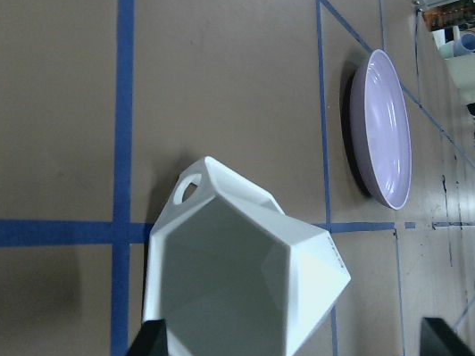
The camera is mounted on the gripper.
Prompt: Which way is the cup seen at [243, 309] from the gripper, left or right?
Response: Left

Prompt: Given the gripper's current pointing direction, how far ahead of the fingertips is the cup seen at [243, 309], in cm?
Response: About 1.3 cm

